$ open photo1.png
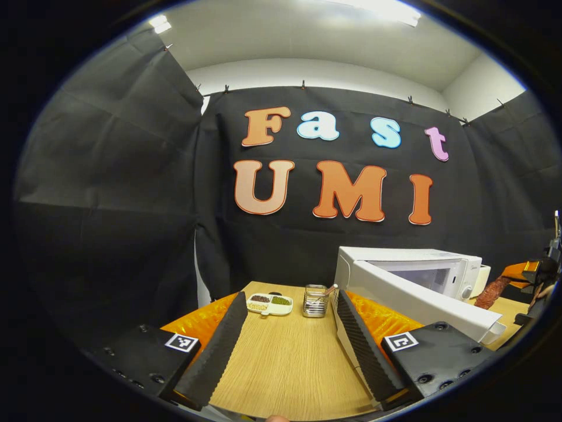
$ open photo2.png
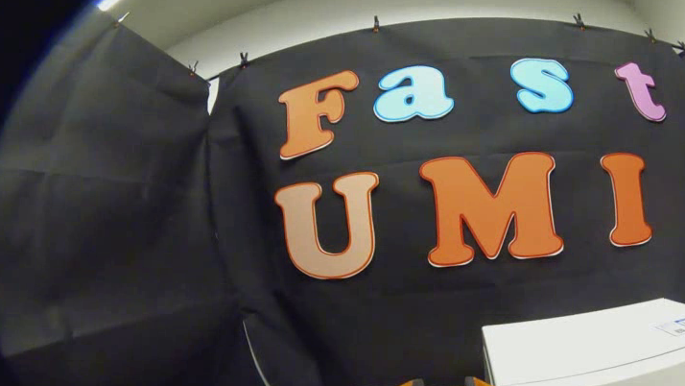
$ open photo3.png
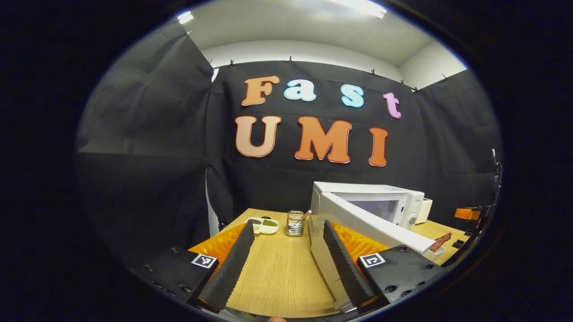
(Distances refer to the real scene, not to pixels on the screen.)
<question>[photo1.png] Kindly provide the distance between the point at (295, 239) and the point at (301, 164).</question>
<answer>approx. 43.4cm</answer>
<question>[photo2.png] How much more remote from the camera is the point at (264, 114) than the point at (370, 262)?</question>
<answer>approx. 25.7cm</answer>
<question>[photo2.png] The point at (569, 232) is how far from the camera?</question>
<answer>approx. 64.6cm</answer>
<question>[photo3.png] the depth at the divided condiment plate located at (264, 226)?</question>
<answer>approx. 58.3cm</answer>
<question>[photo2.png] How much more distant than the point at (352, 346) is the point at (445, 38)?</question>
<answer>approx. 13.0cm</answer>
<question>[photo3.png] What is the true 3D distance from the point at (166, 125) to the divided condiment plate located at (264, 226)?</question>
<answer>approx. 80.6cm</answer>
